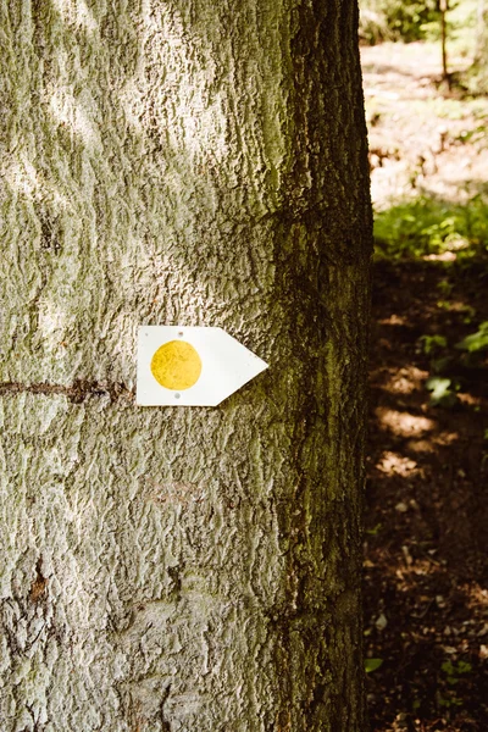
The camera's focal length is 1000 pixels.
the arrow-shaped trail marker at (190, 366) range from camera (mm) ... 1215
